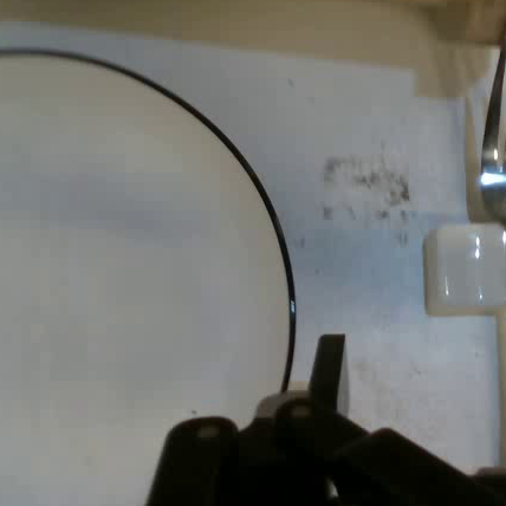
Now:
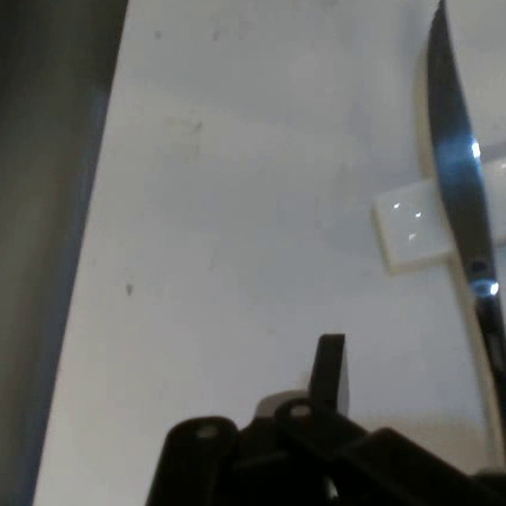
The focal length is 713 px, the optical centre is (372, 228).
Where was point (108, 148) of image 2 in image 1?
out of view
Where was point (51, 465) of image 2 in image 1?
out of view
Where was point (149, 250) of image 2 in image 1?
out of view
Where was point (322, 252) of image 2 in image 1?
out of view
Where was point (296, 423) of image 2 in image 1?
on the gripper
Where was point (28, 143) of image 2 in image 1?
out of view
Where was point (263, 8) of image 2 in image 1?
out of view
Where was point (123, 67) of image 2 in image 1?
out of view
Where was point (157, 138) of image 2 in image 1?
out of view
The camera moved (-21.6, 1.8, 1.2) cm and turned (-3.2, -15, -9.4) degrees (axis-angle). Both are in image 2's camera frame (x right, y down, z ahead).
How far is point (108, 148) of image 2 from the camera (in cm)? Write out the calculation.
Match in image 1: out of view, so can't triangulate
Depth by eye ≈ 32.2 cm
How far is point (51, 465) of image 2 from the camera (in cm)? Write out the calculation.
Match in image 1: out of view, so can't triangulate
Depth by eye ≈ 29.9 cm
